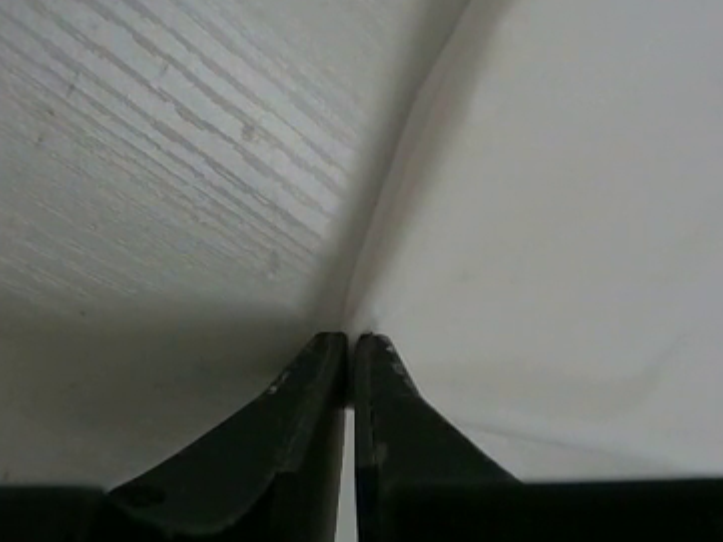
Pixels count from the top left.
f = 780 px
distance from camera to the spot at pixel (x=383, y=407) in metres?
0.103 m

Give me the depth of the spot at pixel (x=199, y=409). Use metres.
0.140 m

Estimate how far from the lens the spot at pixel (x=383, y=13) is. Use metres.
0.142 m

